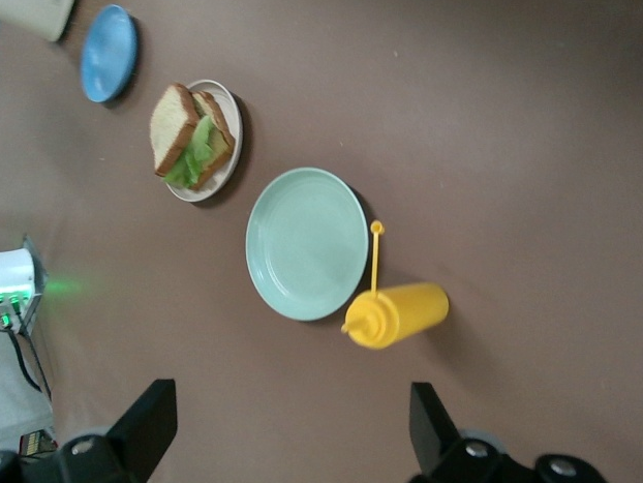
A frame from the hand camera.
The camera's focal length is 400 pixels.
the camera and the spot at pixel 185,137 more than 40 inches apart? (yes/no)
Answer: No.
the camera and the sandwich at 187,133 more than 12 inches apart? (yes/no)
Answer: Yes.
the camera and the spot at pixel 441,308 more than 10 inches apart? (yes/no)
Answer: Yes.
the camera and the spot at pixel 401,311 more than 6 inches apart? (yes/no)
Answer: Yes.
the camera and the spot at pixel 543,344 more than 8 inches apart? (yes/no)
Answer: Yes.
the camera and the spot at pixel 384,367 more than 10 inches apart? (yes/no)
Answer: Yes.
